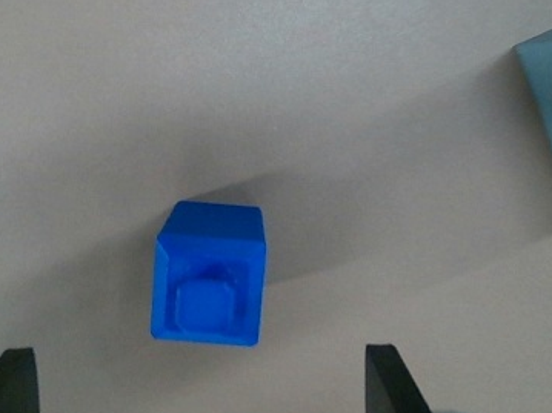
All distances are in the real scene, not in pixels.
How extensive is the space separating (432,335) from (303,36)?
176 millimetres

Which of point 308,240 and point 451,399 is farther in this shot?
point 451,399

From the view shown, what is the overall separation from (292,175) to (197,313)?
0.097 meters

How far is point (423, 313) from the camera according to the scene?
333 millimetres

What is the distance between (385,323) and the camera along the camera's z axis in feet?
1.093

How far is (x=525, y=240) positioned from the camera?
0.327 meters

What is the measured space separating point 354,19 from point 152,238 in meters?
0.156

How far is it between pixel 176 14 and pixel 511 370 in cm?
26.5

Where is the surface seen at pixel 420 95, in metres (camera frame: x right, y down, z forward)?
(0.075, -0.058, 0.307)

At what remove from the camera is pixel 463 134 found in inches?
12.31

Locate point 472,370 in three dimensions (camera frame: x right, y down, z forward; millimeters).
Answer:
(108, 89, 342)

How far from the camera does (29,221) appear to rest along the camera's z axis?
1.019ft

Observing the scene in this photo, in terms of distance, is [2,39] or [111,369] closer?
[2,39]

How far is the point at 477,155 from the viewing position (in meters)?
0.315

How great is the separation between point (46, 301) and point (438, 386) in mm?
219

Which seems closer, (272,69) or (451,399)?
(272,69)

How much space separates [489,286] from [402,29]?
14.6 centimetres

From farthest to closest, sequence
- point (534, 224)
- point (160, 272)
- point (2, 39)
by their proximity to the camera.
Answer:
point (534, 224), point (2, 39), point (160, 272)

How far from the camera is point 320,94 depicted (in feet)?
0.999

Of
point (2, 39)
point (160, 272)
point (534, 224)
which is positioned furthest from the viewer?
point (534, 224)

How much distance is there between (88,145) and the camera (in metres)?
0.304

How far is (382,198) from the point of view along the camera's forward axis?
0.318 m

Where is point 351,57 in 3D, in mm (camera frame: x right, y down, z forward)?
(39, -77, 301)
